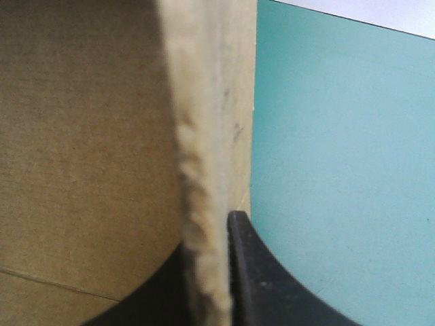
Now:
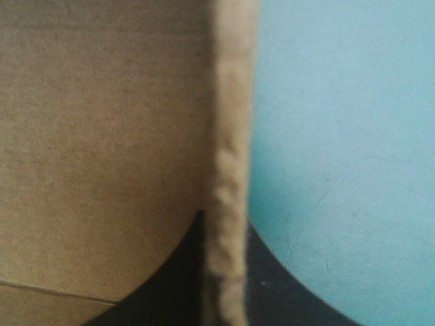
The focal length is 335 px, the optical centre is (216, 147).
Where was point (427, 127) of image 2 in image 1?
[390, 250]
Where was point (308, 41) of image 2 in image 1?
[314, 182]
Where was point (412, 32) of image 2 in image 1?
[381, 187]
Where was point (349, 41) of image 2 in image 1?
[340, 186]
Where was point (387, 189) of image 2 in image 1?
[361, 289]
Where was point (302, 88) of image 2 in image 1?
[308, 211]
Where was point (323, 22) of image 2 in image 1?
[324, 172]
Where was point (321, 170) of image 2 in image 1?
[316, 268]
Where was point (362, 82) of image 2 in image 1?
[347, 213]
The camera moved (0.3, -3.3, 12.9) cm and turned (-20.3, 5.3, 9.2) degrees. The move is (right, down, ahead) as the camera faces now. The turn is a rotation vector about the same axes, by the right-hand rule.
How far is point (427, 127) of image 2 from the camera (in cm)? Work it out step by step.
Same point in image 1: (390, 250)
Lens distortion: small
Without the rotation = (390, 250) rotated by (20.3, -5.3, -9.2) degrees = (352, 103)
Parallax in x = 352 - 427 = -75 px
Pixels from centre = 352 - 216 = 136 px
Depth = (focal length · move right - pixels from centre · move ahead) / parallax = (335 · 0.3 - 136 · 12.9) / (-75) = (100.5 - 1754.4) / (-75) = -1653.9 / (-75) = 22.1 cm
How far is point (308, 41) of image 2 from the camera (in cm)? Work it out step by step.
Same point in image 1: (314, 182)
Lens distortion: small
Without the rotation = (314, 182) rotated by (20.3, -5.3, -9.2) degrees = (278, 48)
Parallax in x = 278 - 308 = -30 px
Pixels from centre = 278 - 216 = 62 px
Depth = (focal length · move right - pixels from centre · move ahead) / parallax = (335 · 0.3 - 62 · 12.9) / (-30) = (100.5 - 799.8) / (-30) = -699.3 / (-30) = 23.3 cm
